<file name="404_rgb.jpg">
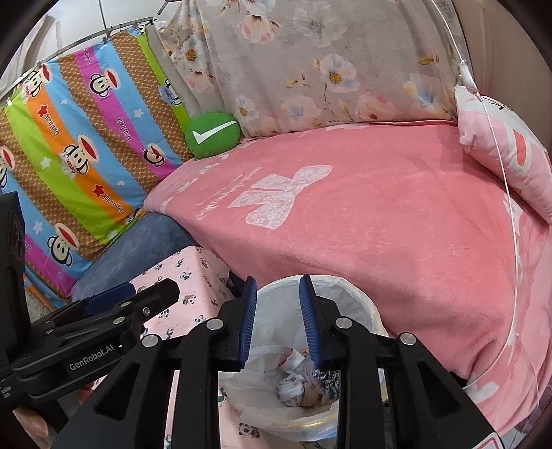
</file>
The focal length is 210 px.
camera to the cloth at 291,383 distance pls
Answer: 368 millimeters
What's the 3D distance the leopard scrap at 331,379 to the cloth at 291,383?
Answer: 90 millimeters
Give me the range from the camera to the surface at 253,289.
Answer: 113 millimeters
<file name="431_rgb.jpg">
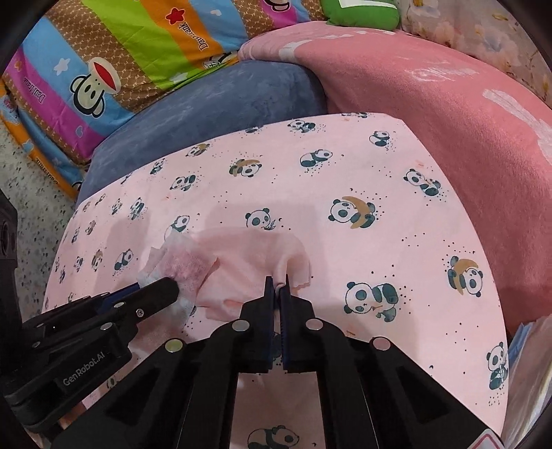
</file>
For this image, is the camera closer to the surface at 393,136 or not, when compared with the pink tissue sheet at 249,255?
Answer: no
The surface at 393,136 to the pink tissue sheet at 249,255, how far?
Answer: 195 millimeters
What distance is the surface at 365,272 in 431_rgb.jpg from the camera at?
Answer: 127 millimeters
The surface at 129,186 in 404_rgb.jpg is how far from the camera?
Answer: 954 millimeters
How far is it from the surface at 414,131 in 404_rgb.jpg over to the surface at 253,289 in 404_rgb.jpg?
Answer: 747 millimeters
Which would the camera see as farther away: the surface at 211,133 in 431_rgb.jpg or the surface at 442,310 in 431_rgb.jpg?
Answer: the surface at 211,133 in 431_rgb.jpg
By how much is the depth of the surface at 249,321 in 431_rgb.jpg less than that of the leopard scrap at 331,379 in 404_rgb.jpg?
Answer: 243 millimeters
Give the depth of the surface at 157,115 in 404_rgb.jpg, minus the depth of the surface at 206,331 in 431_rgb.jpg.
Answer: 844 millimeters
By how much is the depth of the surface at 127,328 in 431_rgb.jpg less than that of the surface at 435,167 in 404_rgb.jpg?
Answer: 294 millimeters
